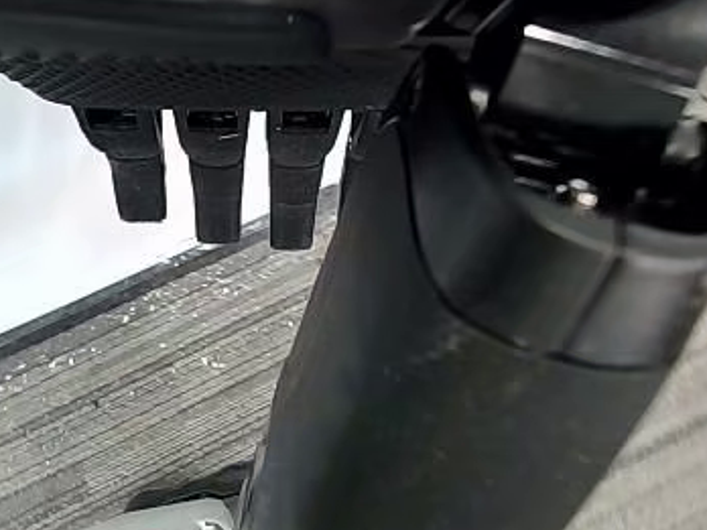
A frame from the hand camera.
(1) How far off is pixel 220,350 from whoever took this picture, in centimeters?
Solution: 60.7
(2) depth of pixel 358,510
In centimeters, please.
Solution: 7.9
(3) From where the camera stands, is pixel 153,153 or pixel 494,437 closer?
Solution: pixel 494,437
